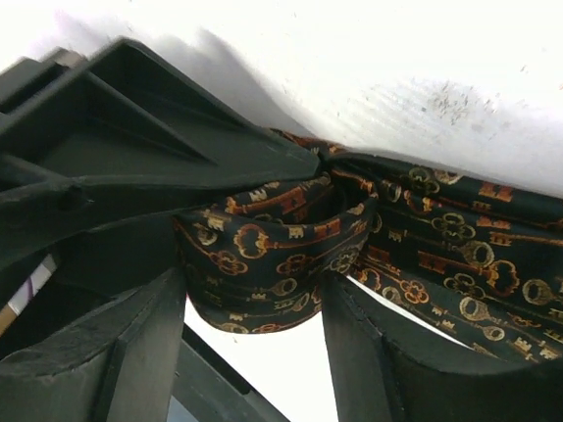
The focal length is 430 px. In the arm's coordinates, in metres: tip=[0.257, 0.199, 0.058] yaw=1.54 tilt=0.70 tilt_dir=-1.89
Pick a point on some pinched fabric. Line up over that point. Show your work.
Pinched fabric: pixel (537, 273)
Spot straight below the gripper: (251, 278)
Offset right in the picture ~ 0.076 m
Offset up in the picture ~ 0.023 m
Picture right, in the arm's axes = (cos(yaw), sin(yaw)) = (cos(1.54), sin(1.54)) = (0.031, 1.000)
Picture up, in the arm's axes = (-sin(yaw), cos(yaw)) = (-1.000, 0.031)
Move = offset right * picture right + offset up * picture up = 0.076 * (0.031, 1.000) + 0.023 * (-1.000, 0.031) = (-0.021, 0.077) m
Goal = tip + move = (0.257, 0.199) + (-0.021, 0.077) = (0.236, 0.276) m
Distance to move = sqrt((-0.021)**2 + 0.077**2) = 0.080 m
Lined up before moving (within 0.02 m)? 0.080 >= 0.02, so no
